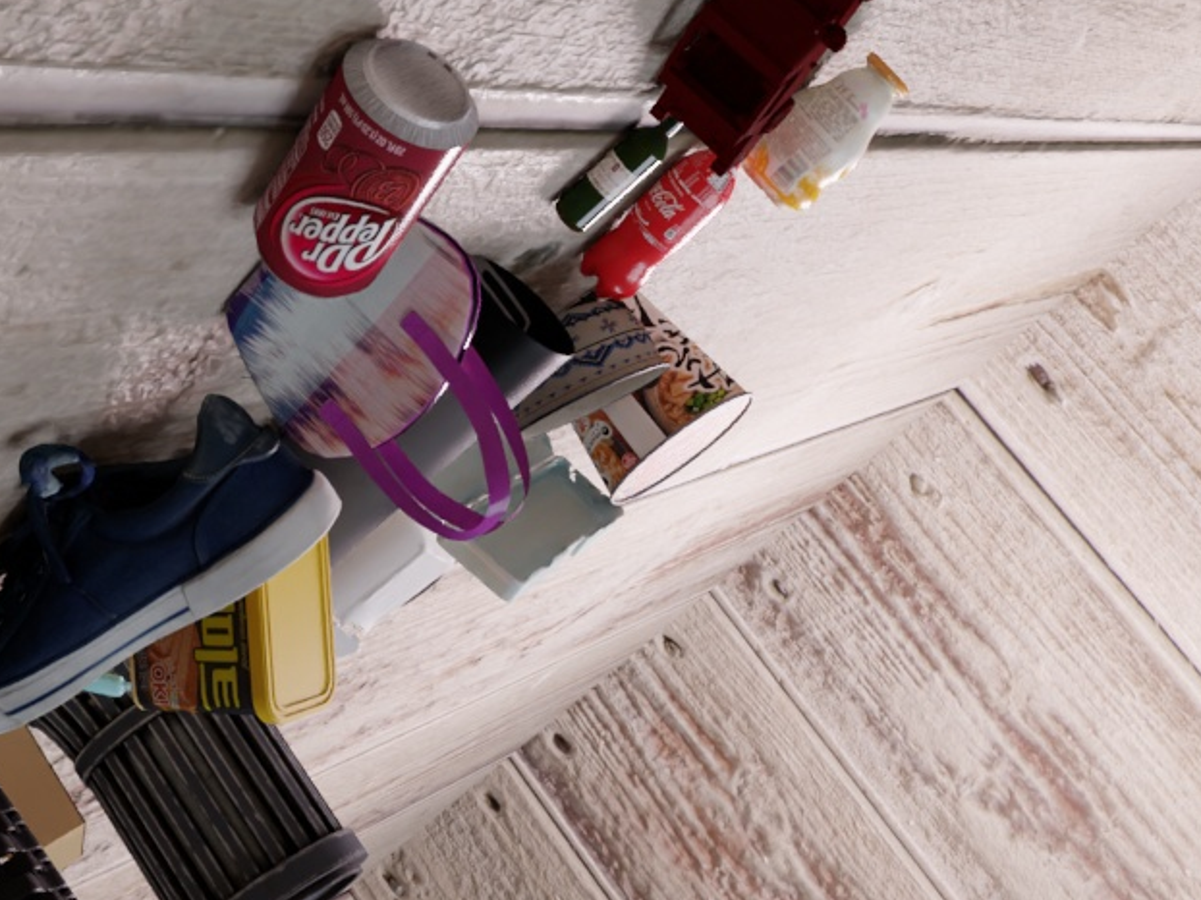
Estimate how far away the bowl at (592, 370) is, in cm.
114.6
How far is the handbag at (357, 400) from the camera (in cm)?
86.4
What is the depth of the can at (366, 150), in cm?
76.9
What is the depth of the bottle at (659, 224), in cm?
111.8
